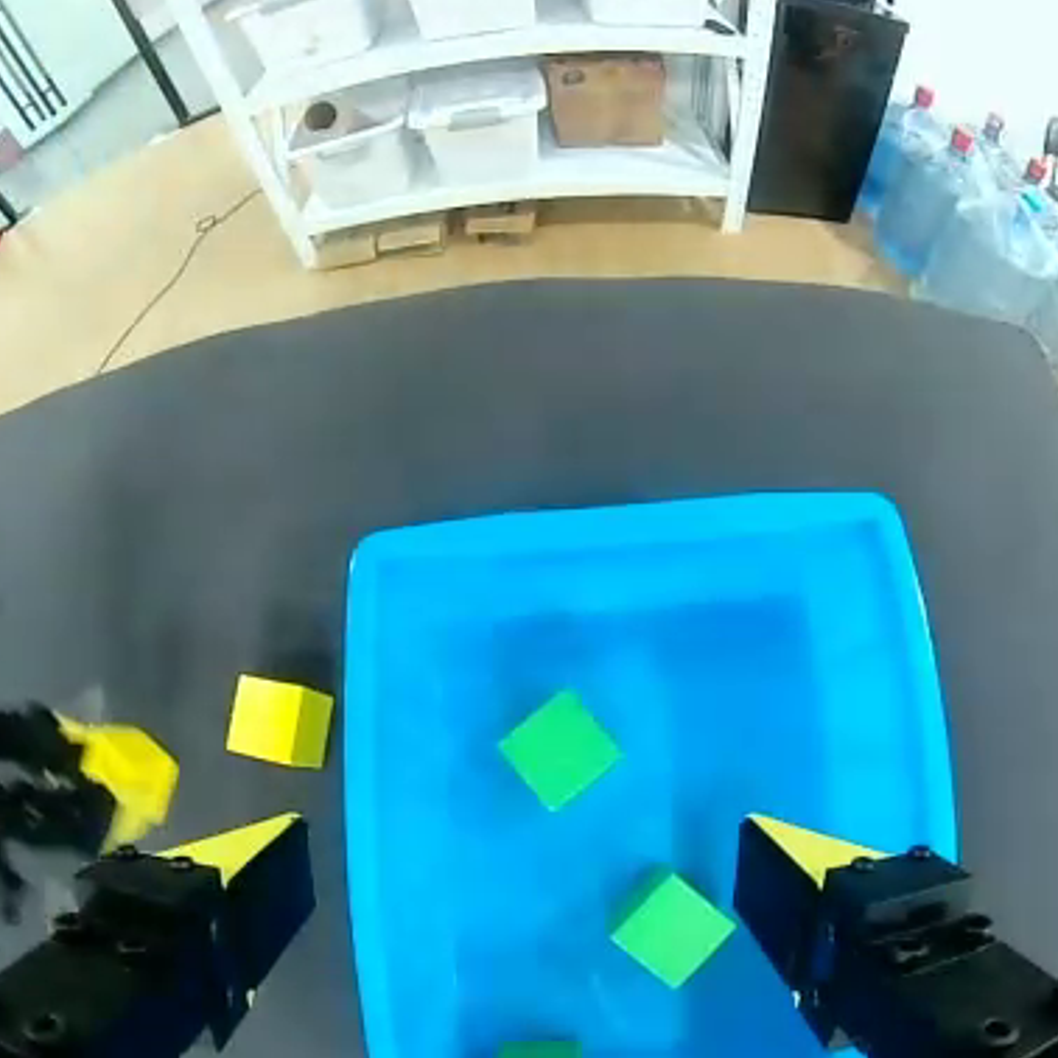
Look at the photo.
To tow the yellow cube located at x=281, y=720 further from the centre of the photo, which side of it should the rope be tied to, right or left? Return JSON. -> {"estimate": "left"}
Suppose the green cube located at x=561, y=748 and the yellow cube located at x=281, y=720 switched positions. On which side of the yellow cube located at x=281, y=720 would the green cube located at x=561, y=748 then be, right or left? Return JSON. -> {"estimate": "left"}
